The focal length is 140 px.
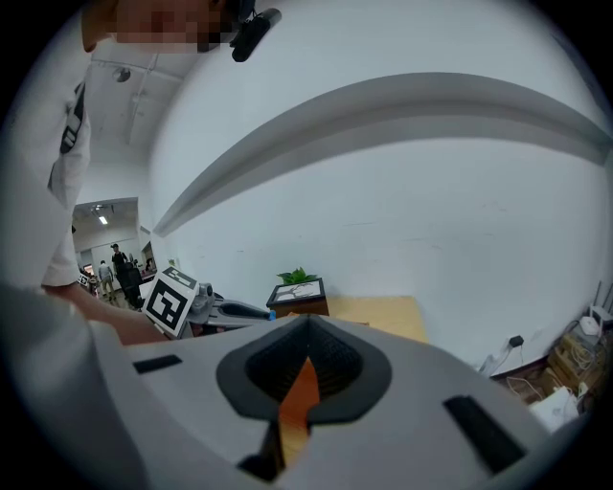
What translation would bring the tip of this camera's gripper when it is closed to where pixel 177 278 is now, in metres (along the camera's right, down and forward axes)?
(-0.184, -0.002, 0.061)

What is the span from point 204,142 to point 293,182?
61.8cm

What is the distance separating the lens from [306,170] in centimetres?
57.5

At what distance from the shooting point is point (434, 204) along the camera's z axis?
0.400 meters

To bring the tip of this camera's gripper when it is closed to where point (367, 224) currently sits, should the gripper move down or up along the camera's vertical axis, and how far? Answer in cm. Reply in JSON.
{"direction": "up", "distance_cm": 12.9}

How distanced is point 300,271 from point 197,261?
1.170 metres

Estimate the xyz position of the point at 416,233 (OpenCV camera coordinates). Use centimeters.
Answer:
(38.7, -4.1, 44.7)

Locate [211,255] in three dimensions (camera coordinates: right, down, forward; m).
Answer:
(-0.790, 0.086, 1.051)

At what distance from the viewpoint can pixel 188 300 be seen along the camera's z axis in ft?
0.513

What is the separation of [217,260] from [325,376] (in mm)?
1184

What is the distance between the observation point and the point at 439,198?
1.273 feet

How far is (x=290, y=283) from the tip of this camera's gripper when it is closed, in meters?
0.515

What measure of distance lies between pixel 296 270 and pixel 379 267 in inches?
14.29

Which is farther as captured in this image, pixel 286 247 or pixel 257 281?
pixel 257 281

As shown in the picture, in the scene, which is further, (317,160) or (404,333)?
(317,160)

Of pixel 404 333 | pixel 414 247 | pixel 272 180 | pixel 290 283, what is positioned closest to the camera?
pixel 404 333

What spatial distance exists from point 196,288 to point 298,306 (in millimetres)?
346

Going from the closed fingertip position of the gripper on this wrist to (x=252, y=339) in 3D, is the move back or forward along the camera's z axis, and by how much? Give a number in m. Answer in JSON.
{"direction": "back", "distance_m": 0.039}

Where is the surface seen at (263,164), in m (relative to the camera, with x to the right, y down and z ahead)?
(-0.224, -0.408, 0.661)

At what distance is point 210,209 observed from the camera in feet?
3.086

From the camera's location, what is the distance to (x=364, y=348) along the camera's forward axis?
60mm

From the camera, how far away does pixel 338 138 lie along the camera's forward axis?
1.609 feet

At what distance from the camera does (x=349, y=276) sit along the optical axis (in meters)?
0.591

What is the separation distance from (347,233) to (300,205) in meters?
0.236

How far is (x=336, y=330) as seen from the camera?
7.9 centimetres

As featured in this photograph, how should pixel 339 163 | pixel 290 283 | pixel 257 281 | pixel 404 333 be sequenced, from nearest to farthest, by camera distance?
pixel 404 333 < pixel 339 163 < pixel 290 283 < pixel 257 281

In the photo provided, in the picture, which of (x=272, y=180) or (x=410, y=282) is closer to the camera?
(x=410, y=282)
